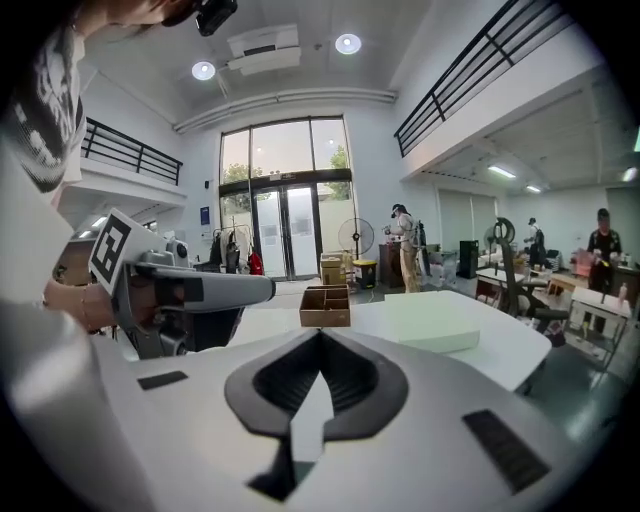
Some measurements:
At what distance from the camera does the box seen at (325, 306) appear (m)? Roughly is fine. Number only.

0.6

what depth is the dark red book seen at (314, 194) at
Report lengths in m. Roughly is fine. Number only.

no dark red book in view

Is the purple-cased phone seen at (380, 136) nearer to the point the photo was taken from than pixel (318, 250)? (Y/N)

not found

